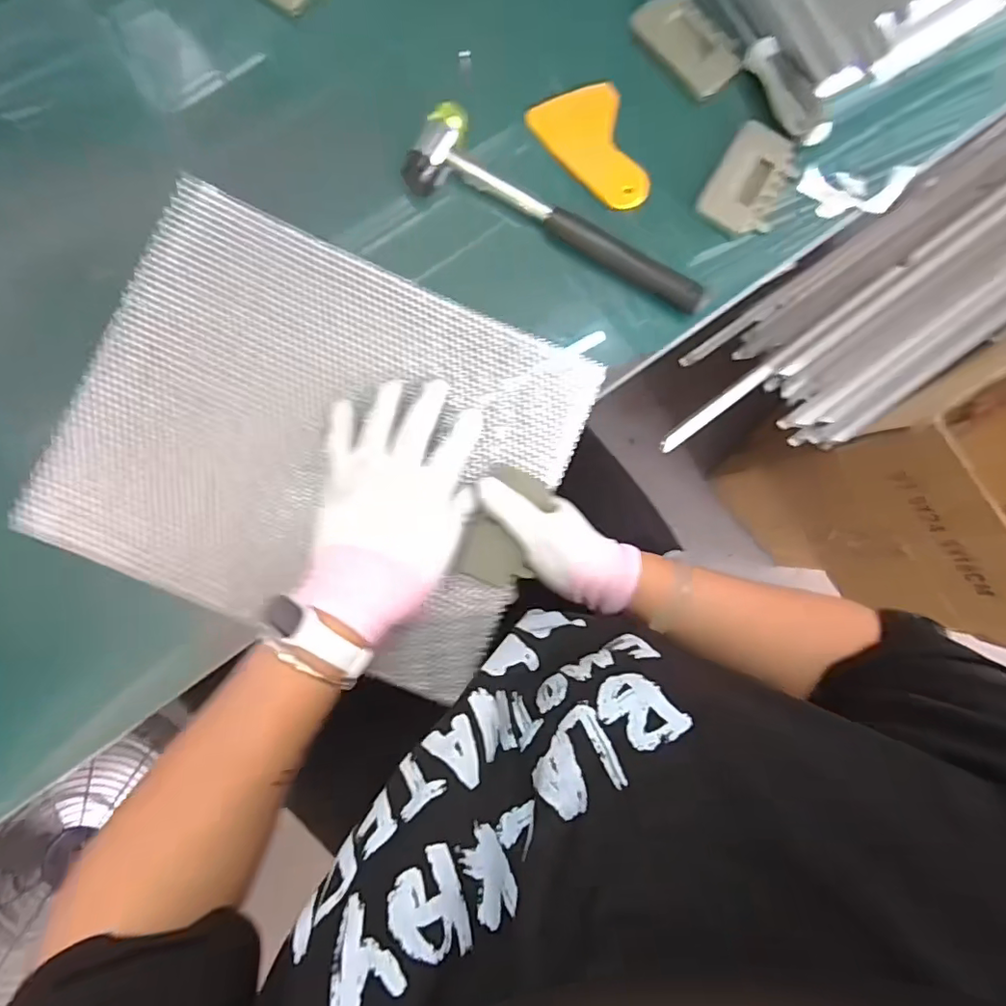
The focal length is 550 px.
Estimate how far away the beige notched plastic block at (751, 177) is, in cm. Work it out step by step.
Endpoints: (780, 133), (722, 230)
True size ≈ 8.7 cm
Apparent size = √((780 - 722)² + (230 - 133)²) = 113 px
Depth = focal length · true size / apparent size = 550 · 8.7 / 113 = 42.3 cm
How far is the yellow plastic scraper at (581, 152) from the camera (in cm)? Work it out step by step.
Endpoints: (580, 87), (625, 210)
True size ≈ 10.2 cm
Apparent size = √((625 - 580)² + (210 - 87)²) = 131 px
Depth = focal length · true size / apparent size = 550 · 10.2 / 131 = 42.8 cm
